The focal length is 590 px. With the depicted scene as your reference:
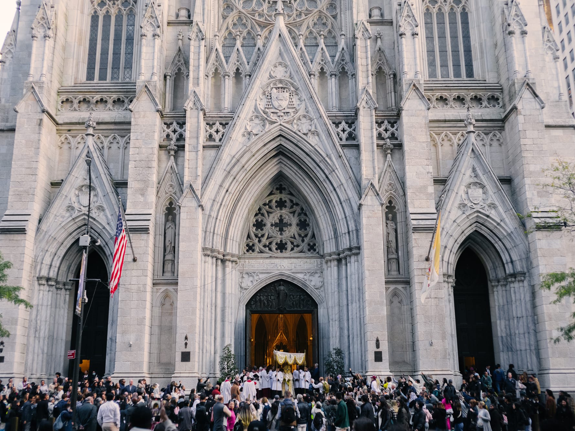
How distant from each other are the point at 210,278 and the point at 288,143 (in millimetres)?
6862

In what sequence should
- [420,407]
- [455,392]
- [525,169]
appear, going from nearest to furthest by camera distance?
1. [420,407]
2. [455,392]
3. [525,169]

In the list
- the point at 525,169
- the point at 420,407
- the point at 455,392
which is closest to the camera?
the point at 420,407

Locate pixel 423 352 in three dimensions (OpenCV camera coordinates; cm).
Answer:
(527, 531, 2286)

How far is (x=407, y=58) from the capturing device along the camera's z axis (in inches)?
1033

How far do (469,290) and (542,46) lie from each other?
11.8 m

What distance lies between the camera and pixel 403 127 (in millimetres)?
25533

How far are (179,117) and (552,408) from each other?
740 inches

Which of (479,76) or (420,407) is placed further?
(479,76)

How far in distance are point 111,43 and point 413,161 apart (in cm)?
1572

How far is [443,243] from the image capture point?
2480 cm

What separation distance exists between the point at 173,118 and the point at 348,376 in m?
13.6

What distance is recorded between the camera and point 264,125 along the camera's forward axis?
86.1ft

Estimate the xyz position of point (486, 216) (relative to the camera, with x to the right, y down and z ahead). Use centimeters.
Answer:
(847, 3, 2514)

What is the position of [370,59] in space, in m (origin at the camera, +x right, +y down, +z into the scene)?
(3.81, -7.15, 27.10)

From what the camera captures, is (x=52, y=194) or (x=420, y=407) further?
(x=52, y=194)

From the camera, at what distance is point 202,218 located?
82.5 ft

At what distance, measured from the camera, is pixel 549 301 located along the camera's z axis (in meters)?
23.3

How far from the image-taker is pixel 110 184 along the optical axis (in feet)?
83.3

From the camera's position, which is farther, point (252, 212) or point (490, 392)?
point (252, 212)

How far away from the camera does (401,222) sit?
25.2 m

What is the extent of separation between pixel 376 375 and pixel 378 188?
7709 millimetres

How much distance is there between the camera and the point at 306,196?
2676 centimetres
